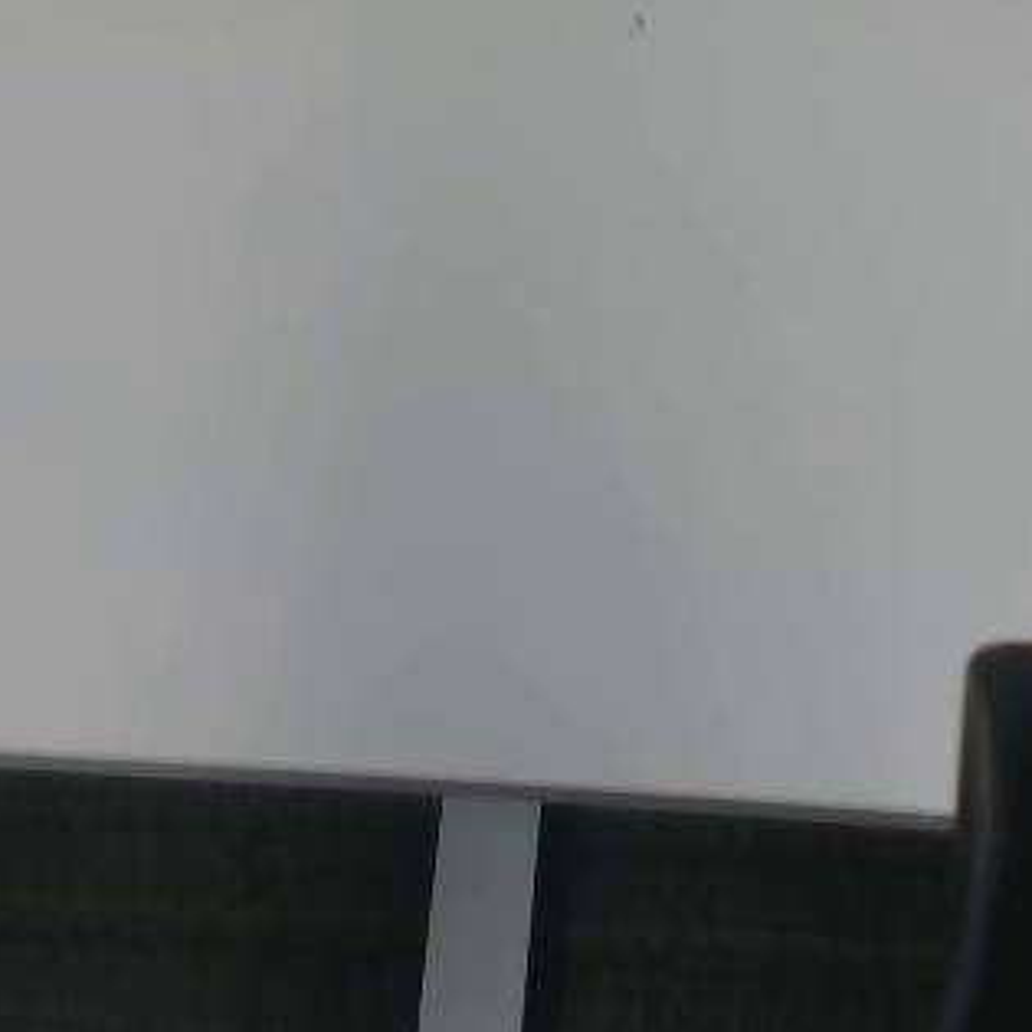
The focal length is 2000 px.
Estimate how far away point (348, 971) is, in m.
1.324
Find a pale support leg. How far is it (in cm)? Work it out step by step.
Position in the image: (476, 971)
Endpoints: (429, 935), (527, 944)
Size in the image = √((527 − 429)² + (944 − 935)²) = 98 px
Physical size ≈ 6.5 cm
Distance from the camera = focal length × physical size / size in the image = 2000 × 6.5 / 98 = 132.7 cm
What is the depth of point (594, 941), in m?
1.335
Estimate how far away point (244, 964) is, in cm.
132.8
